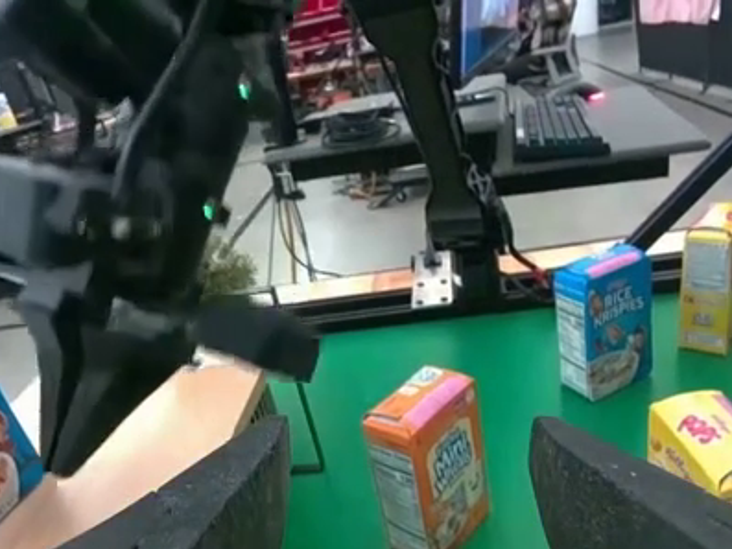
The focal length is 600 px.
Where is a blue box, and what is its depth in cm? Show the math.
Position in the image: (603, 284)
Edges: (603, 253), (603, 397)
Apparent size = 397 - 253 = 144 px
Real size ≈ 13.0 cm
Distance = focal length × real size / apparent size = 600 × 13.0 / 144 = 54.2 cm
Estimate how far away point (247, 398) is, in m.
0.385
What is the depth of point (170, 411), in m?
0.389
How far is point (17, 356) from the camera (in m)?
2.888
